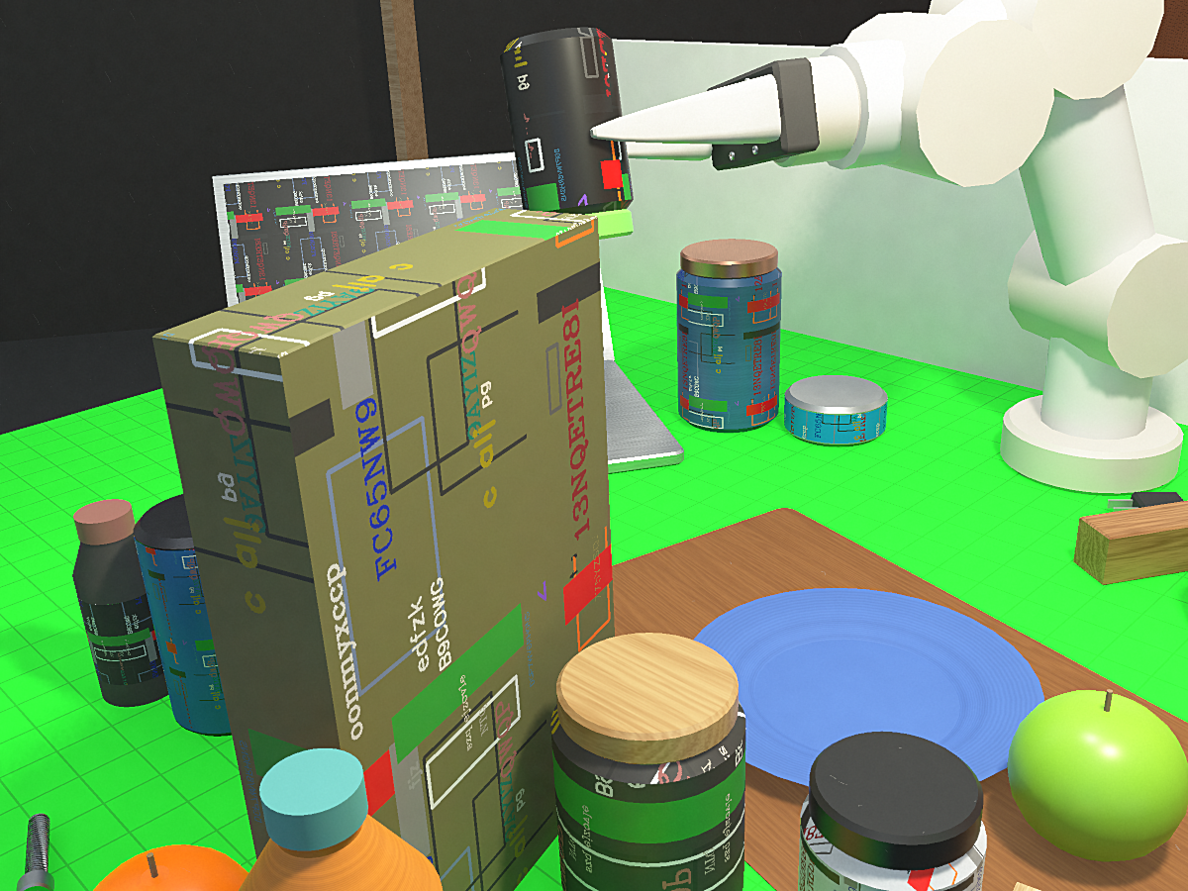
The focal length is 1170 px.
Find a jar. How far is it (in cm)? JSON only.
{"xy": [729, 335], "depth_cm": 95.6}
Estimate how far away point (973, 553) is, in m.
0.788
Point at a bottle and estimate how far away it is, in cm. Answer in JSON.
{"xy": [116, 606], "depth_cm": 64.1}
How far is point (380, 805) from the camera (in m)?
0.421
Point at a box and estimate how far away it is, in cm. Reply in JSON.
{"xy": [407, 523], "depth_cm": 40.8}
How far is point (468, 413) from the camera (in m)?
0.431
